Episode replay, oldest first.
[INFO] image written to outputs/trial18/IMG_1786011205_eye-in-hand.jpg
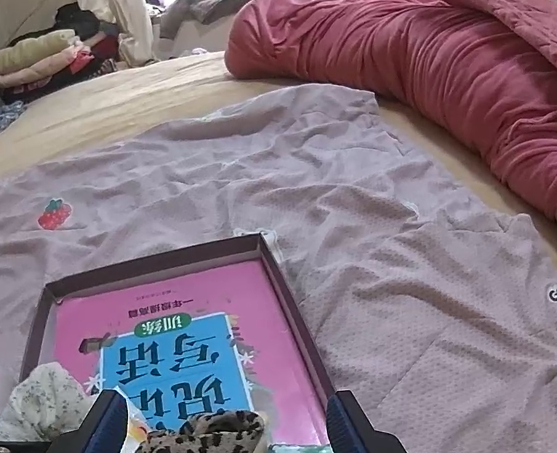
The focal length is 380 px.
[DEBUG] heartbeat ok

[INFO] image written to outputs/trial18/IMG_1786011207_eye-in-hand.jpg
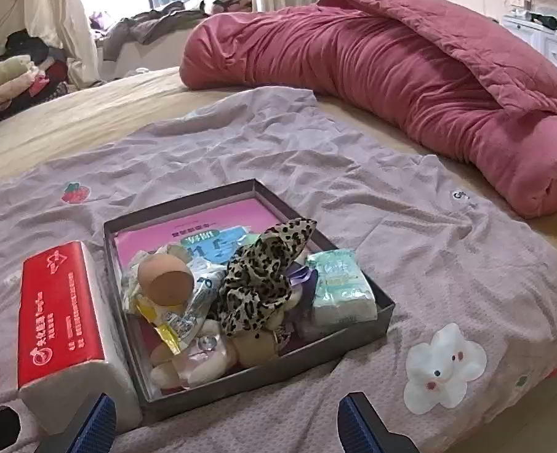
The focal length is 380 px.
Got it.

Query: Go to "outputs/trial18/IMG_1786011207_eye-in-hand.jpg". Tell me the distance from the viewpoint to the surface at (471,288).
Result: About 14.5 in.
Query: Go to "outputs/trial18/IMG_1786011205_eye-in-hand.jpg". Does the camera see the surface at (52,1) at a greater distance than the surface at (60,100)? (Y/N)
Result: Y
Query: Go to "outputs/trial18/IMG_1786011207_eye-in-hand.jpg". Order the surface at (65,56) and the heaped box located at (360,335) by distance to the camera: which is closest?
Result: The heaped box located at (360,335), by the look of it.
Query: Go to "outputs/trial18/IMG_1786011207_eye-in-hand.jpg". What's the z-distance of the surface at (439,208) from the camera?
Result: I'd say 19.5 in.
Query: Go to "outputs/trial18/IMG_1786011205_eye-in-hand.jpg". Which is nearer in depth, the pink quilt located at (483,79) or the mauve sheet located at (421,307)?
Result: Should be the mauve sheet.
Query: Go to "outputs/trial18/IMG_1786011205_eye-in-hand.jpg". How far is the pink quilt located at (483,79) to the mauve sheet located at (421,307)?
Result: Somewhere around 15.6 in.
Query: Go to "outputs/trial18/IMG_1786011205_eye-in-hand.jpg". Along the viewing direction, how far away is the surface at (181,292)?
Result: 13.5 in, roughly.
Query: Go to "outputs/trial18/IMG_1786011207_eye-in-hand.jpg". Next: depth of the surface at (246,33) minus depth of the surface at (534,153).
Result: Just about 26.8 in.
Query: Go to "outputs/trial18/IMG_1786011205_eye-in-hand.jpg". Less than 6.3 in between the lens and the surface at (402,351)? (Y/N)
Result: N
